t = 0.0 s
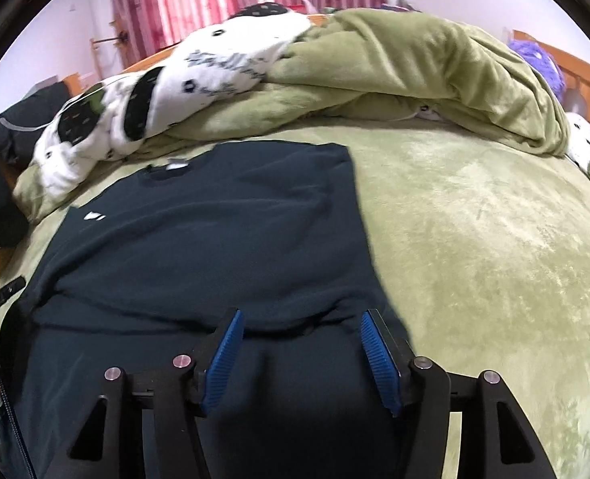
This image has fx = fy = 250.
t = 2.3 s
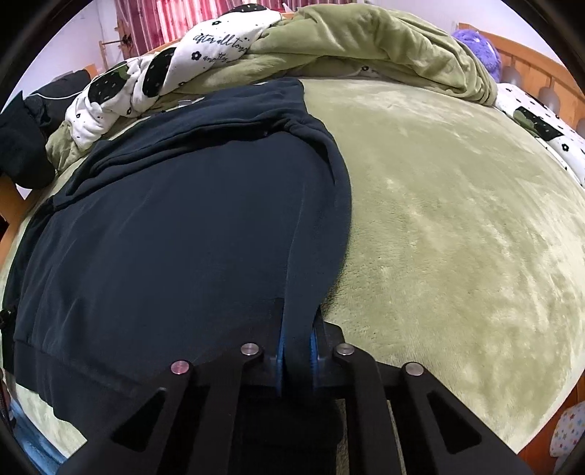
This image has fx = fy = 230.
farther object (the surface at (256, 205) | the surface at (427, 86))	surface at (427, 86)
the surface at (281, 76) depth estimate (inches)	19
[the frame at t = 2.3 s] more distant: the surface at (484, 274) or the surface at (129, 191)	surface at (129, 191)
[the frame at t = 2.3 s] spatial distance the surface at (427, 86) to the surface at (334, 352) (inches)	28
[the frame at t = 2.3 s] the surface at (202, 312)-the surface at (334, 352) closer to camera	surface at (334, 352)
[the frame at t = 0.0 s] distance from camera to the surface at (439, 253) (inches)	8
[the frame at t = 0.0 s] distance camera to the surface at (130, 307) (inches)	7
